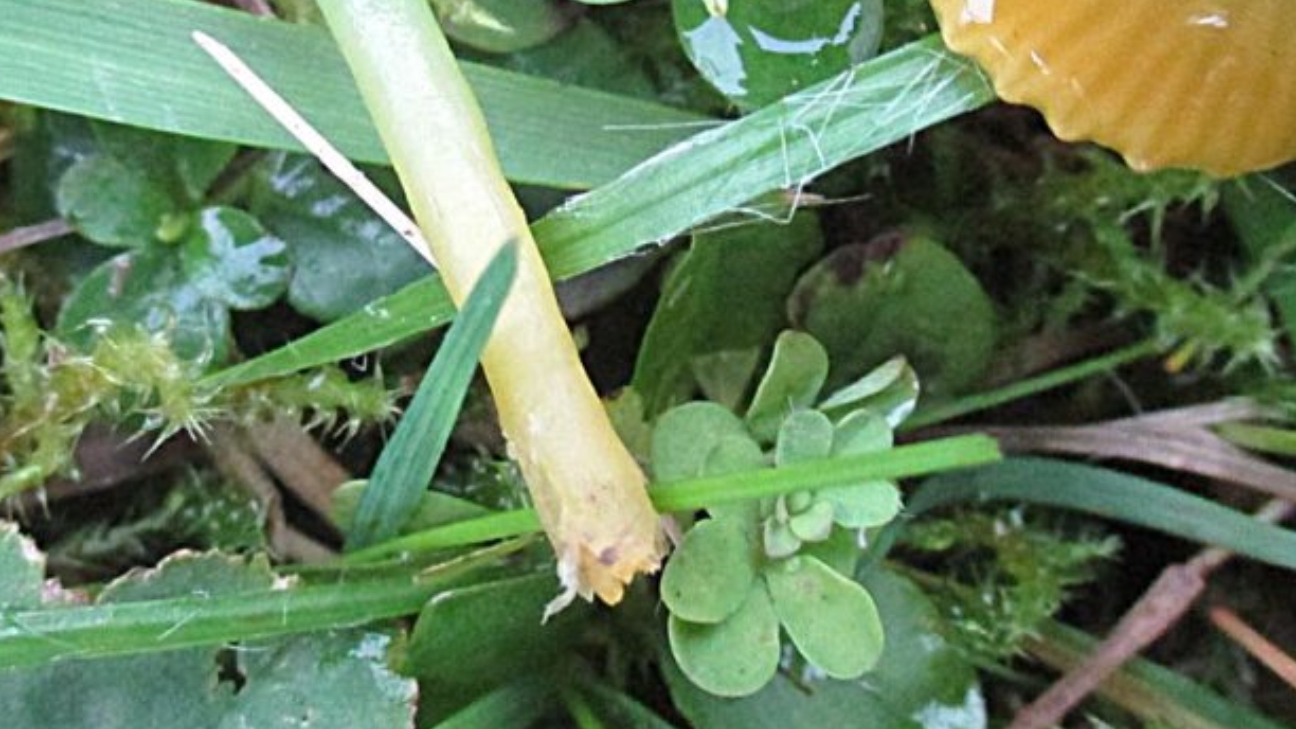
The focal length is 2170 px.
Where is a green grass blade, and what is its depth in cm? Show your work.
Position in the image: (682, 193)
Edge pixels: (210, 384), (973, 70)
Size in the image = √((973 - 210)² + (384 - 70)²) = 825 px
Actual size ≈ 3.2 cm
Depth = focal length · actual size / size in the image = 2170 · 3.2 / 825 = 8.4 cm
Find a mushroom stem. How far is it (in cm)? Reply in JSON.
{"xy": [418, 130], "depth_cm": 8.2}
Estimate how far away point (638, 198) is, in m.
0.083
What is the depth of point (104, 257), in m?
0.091
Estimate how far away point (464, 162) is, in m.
0.082
